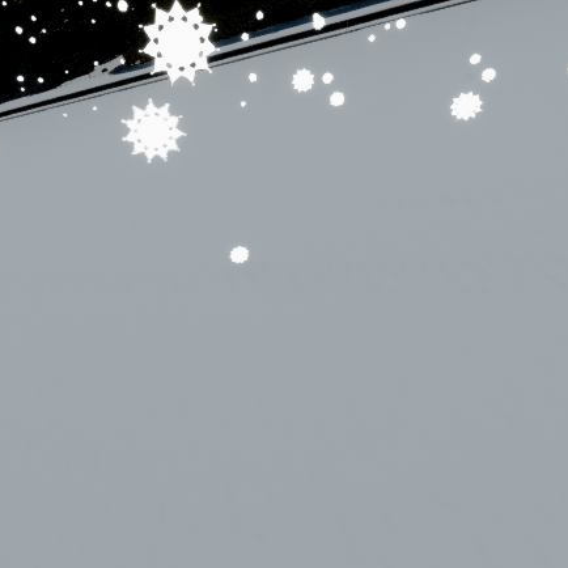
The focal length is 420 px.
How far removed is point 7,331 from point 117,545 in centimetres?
292

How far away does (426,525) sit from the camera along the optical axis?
2.23 metres

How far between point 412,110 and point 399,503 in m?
5.51

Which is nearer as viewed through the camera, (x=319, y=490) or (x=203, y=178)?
(x=319, y=490)

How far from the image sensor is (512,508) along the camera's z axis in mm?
2226

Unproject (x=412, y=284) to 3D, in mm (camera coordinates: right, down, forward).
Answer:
(1023, -9, 3529)

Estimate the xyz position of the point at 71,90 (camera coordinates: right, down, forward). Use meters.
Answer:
(-8.25, -7.50, 15.04)

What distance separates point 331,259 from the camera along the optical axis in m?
3.99

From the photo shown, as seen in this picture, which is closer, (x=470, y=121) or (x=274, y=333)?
(x=274, y=333)

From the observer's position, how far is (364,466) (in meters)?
2.51

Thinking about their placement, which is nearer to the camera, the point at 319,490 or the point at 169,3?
the point at 319,490

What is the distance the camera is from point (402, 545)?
2.19m

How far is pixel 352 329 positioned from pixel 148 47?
272 cm

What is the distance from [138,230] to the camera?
5383mm

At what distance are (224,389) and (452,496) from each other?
156cm

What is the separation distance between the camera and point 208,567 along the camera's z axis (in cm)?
227

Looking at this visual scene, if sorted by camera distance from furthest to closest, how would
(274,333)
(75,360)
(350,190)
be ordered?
(350,190) → (75,360) → (274,333)

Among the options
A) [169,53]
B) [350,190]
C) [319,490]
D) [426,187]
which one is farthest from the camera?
[350,190]

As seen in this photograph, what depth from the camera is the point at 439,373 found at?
2871 millimetres

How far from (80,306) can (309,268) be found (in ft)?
8.20

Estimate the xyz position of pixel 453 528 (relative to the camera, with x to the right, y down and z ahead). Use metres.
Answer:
(0.81, 1.18, 2.21)

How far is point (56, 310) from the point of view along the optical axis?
4393 mm

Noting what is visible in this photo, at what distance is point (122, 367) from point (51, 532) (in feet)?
4.19
